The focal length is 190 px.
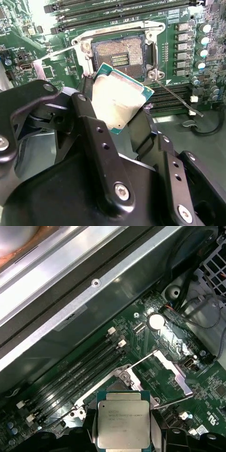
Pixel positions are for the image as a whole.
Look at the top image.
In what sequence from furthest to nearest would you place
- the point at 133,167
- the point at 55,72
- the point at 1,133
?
1. the point at 55,72
2. the point at 133,167
3. the point at 1,133

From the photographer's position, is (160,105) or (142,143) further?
(160,105)

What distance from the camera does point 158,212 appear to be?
7.1cm

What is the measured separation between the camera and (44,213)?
50mm

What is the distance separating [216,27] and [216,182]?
17.1 cm

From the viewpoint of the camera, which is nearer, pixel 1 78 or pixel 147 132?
pixel 147 132

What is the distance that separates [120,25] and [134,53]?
34 mm

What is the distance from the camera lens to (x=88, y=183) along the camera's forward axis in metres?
0.066

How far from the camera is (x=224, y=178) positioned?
0.188 m

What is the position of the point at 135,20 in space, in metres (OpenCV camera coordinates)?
(0.023, -0.097, 0.196)

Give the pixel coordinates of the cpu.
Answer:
[122, 101]

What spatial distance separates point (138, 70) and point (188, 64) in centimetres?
5.9

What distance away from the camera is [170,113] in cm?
26.6

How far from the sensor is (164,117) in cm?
27.1

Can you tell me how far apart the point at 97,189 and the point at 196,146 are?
0.192 meters

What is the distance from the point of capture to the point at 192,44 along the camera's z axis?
0.212 metres

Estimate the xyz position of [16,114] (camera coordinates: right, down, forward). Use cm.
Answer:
(-4.0, 0.1, 7.5)

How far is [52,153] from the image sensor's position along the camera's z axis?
9.53 inches
